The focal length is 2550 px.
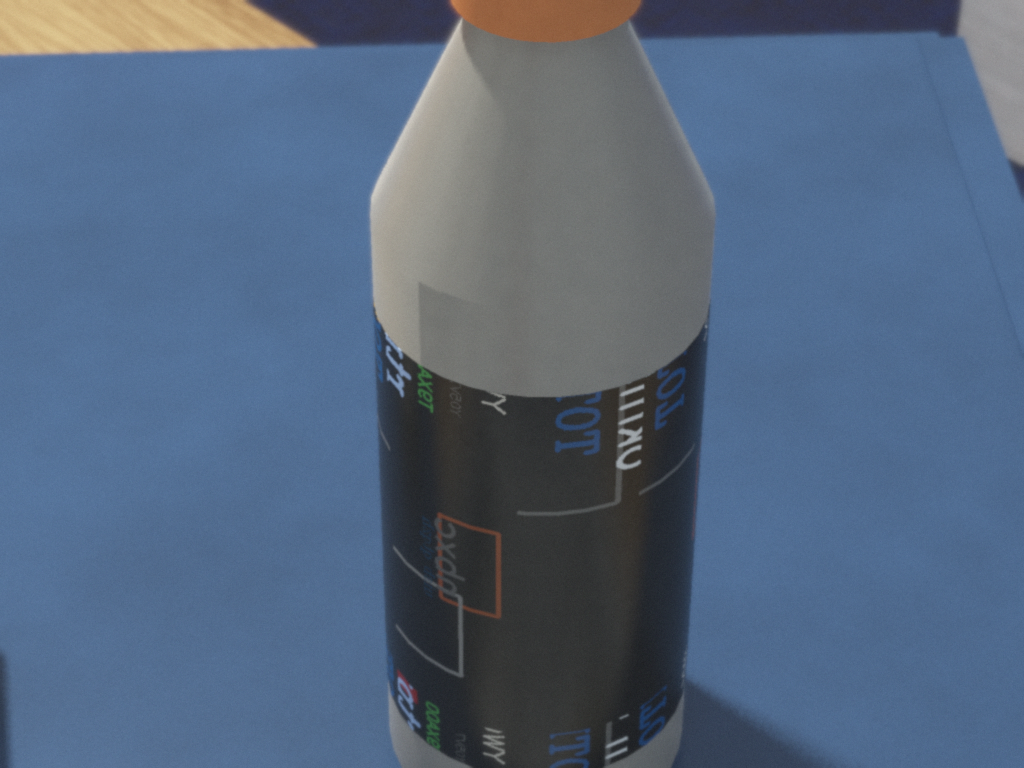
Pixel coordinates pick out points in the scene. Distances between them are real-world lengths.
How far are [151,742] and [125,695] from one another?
14 mm

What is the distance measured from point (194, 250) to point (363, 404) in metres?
0.07

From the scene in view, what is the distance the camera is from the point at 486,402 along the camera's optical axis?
411 millimetres

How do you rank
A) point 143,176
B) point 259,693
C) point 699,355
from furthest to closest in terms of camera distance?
point 143,176, point 259,693, point 699,355

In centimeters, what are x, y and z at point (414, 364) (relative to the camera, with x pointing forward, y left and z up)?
(41.6, 1.6, 0.3)

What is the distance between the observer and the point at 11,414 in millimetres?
569

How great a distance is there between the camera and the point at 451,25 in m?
2.77

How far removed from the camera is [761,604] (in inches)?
20.57

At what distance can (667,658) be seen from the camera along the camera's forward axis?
1.520 feet

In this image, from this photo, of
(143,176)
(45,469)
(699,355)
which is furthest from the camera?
(143,176)

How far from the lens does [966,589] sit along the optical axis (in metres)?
0.53

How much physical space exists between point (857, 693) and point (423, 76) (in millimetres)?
244

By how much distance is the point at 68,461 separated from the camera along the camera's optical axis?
556mm

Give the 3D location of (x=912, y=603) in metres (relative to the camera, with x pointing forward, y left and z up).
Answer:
(0.523, -0.082, -0.045)

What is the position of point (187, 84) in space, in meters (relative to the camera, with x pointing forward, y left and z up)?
(0.675, 0.086, 0.079)

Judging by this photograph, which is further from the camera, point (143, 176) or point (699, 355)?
point (143, 176)

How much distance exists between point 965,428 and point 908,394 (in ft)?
0.05

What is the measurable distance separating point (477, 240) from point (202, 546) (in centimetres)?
16.1

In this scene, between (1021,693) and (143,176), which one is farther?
(143,176)

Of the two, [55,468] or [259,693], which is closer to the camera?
[259,693]

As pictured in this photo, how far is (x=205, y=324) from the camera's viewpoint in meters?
0.59

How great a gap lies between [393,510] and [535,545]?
30mm

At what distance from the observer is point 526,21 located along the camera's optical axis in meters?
0.38
